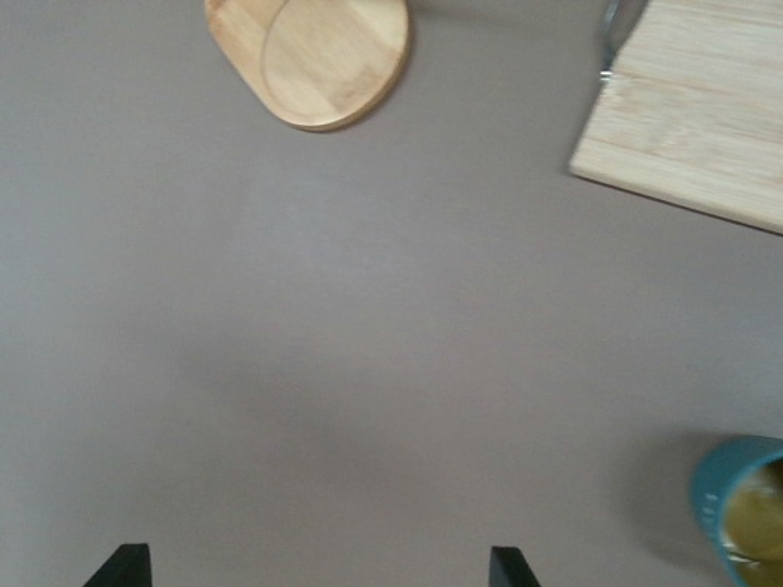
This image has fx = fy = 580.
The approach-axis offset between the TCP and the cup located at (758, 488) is 0.180 metres.
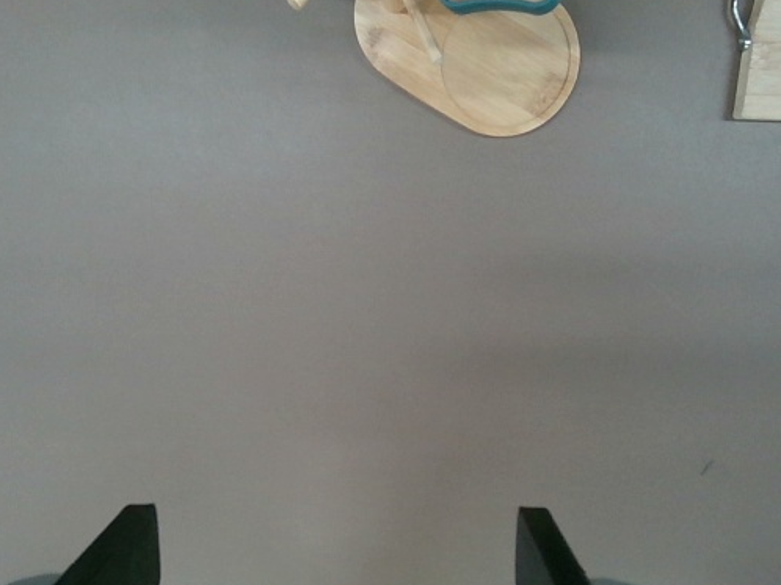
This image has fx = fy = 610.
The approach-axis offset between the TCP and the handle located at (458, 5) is 0.257 metres.
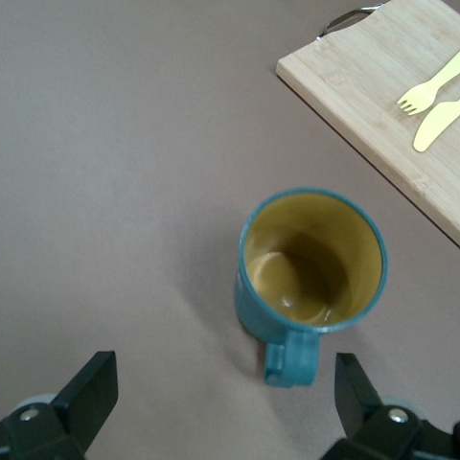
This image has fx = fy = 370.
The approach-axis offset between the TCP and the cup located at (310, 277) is 0.135 metres.
